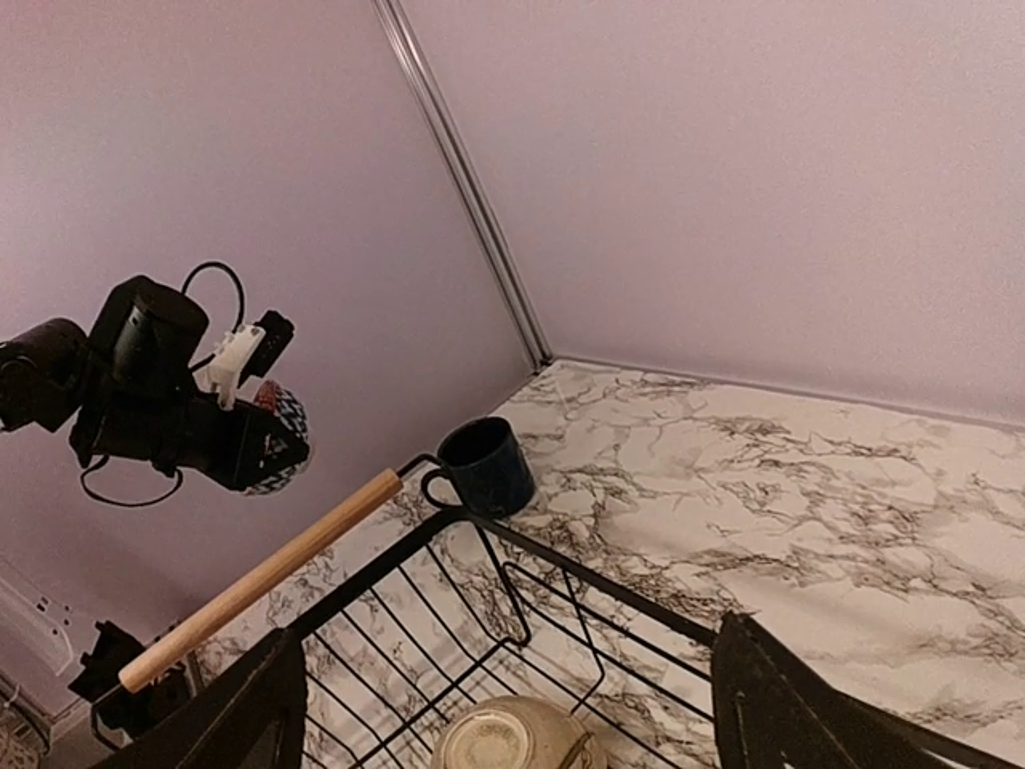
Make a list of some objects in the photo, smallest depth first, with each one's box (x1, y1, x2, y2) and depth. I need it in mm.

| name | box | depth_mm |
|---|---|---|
| beige round bowl | [431, 697, 607, 769] | 286 |
| black wire dish rack | [104, 509, 1015, 769] | 505 |
| dark blue mug | [421, 417, 537, 519] | 566 |

